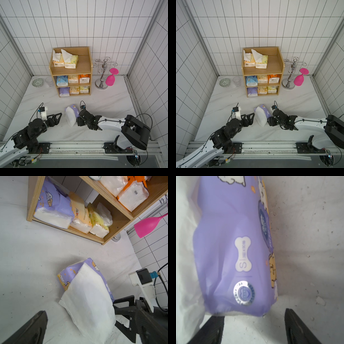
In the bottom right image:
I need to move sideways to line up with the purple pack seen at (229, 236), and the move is 1.8 centimetres left.
